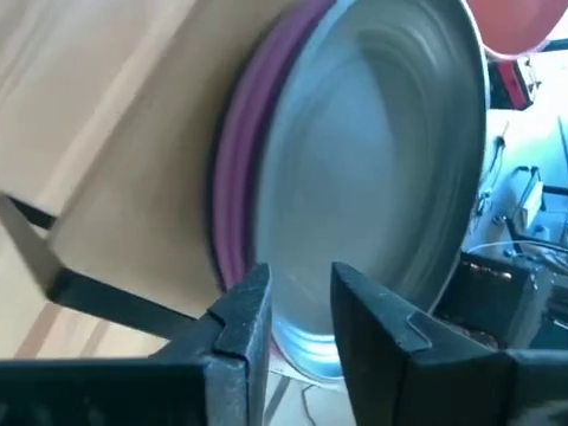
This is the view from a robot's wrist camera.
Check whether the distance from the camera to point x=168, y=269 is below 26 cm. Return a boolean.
true
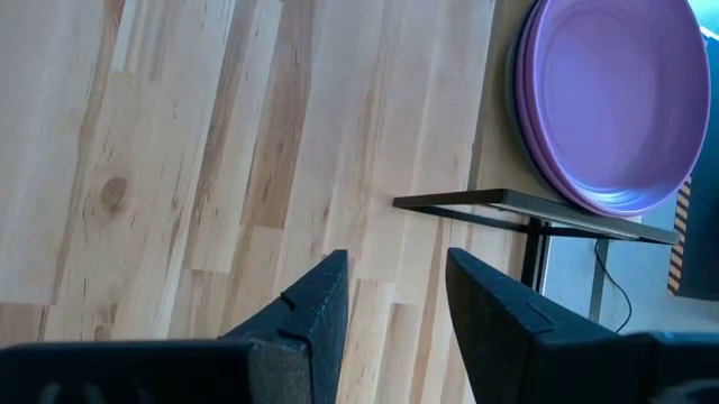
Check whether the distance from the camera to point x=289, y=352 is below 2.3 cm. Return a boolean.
false
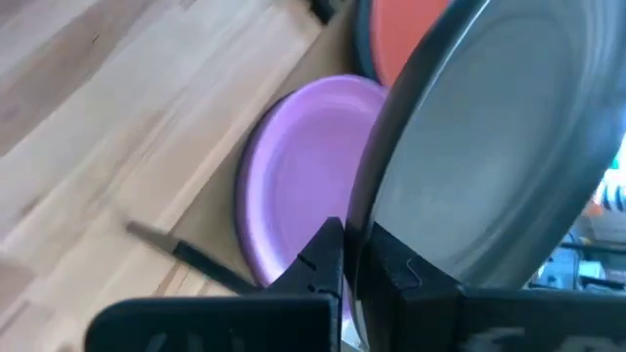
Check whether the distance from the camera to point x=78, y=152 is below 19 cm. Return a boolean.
false
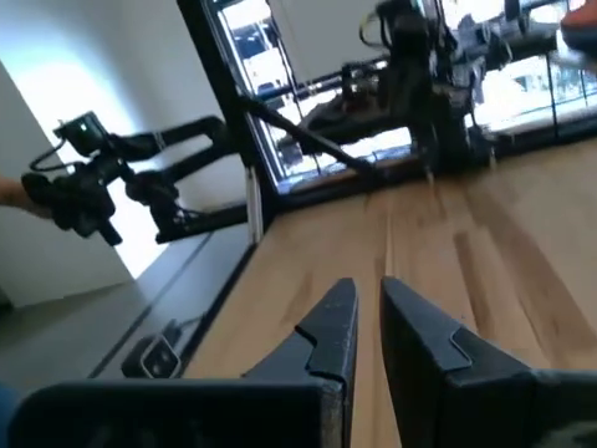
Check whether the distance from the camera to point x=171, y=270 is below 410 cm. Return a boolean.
true
